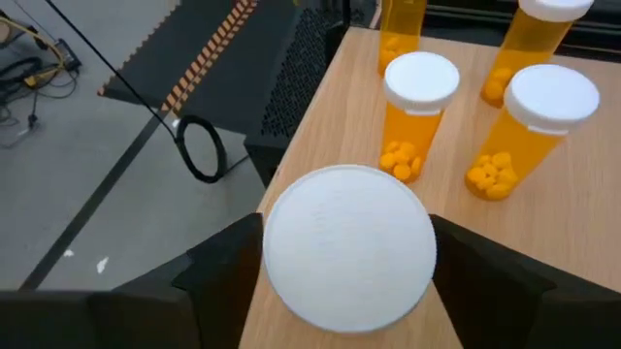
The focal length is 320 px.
Operator: Can you tell me the distance from the gripper's fingers to the round white cap near <350, 237>?
Robot: Distance from the claw tips to the round white cap near <350, 237> is estimated at 3.0 cm.
Operator: Check: the translucent orange pill bottle near <544, 17> lies to the left of the end effector?
Robot: No
Operator: Quick check: fingertips to the translucent orange pill bottle near <544, 17>, along the approach axis, how far?
Robot: The forward distance from the fingertips along the gripper's pointing direction to the translucent orange pill bottle near <544, 17> is 5.1 cm.
